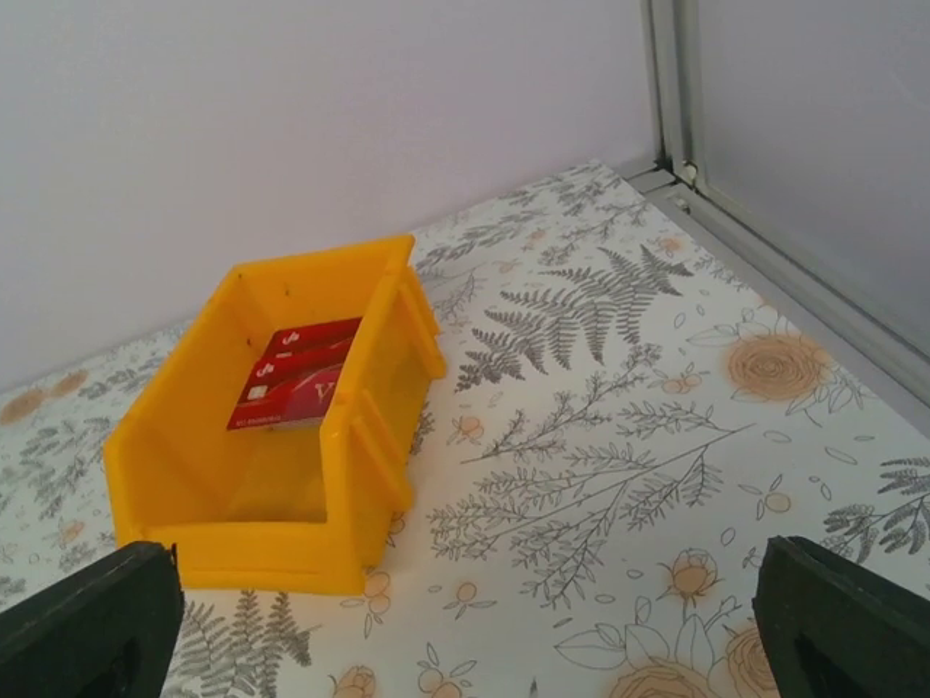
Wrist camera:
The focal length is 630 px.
State whether the orange bin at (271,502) appears left or right of the gripper. Tell me briefly.
Answer: Should be left.
